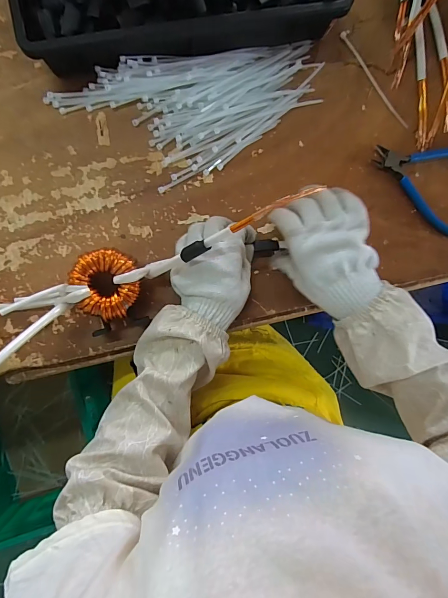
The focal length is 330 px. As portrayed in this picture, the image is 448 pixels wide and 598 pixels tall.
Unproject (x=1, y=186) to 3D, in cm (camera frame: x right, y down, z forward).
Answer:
(-26.9, -13.6, 40.4)

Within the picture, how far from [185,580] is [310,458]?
109 millimetres

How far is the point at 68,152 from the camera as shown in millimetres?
410

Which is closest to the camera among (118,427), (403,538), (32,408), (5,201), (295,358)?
(403,538)

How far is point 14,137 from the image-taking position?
0.405 metres

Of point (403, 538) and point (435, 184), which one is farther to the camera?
point (435, 184)

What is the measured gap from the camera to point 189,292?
0.373m

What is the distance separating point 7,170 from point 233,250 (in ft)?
0.965

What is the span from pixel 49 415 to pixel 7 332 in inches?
37.09

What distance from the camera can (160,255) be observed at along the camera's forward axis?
0.415 m

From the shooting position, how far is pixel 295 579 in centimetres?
18.6

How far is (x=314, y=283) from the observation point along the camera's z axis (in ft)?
1.134

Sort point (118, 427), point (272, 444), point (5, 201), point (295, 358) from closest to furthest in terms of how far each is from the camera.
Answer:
1. point (272, 444)
2. point (118, 427)
3. point (5, 201)
4. point (295, 358)

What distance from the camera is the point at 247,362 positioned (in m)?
0.520

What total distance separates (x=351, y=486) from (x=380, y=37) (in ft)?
1.744

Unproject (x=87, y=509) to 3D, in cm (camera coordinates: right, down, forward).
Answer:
(-12.6, 19.4, 30.9)

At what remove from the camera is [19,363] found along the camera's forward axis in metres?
0.400

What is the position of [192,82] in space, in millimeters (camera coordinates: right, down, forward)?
(-38, -264, 407)

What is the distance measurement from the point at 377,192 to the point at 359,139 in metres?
0.075

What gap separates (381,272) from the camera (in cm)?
43.8

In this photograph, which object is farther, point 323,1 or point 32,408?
point 32,408

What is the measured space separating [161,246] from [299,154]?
8.40 inches
